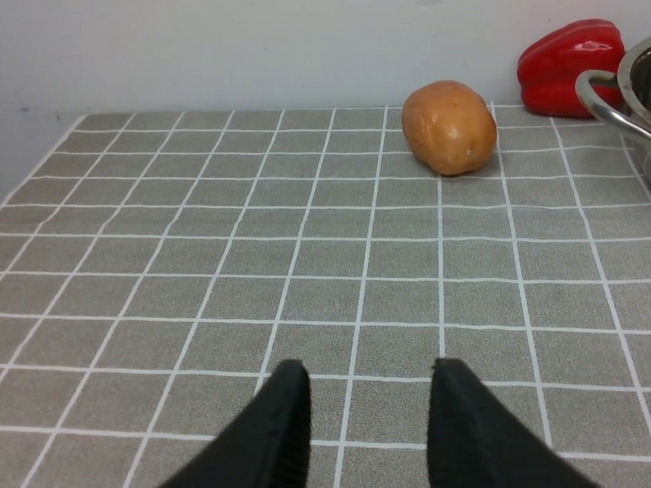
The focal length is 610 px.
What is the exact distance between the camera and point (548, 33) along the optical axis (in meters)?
0.518

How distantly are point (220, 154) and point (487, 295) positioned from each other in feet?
0.897

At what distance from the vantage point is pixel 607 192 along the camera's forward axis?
1.402ft

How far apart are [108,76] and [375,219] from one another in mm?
325

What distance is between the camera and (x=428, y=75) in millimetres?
559

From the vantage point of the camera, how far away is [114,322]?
369 millimetres

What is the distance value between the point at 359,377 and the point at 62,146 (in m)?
0.389

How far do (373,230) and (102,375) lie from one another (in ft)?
0.626

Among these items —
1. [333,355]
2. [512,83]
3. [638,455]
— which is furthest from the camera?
[512,83]

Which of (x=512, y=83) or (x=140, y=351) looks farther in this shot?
(x=512, y=83)

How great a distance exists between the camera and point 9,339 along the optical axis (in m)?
0.365

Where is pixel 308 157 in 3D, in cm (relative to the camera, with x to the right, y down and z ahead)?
(-1.4, -7.2, 50.9)

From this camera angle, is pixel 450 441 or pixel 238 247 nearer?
pixel 450 441

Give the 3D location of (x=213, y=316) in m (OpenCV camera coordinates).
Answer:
(-0.066, 0.043, 0.365)

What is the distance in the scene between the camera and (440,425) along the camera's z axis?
0.104 m

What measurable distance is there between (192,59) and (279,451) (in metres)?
0.543

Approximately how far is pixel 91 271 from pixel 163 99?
25.0 cm

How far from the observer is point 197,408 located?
1.021ft

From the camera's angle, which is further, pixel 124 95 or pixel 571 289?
pixel 124 95

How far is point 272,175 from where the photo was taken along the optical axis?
0.492m

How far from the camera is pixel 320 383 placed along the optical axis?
316 millimetres

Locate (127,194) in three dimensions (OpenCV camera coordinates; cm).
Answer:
(-15.4, -3.9, 48.8)

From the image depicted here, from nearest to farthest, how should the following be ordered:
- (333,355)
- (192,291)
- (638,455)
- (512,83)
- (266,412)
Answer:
(266,412) < (638,455) < (333,355) < (192,291) < (512,83)
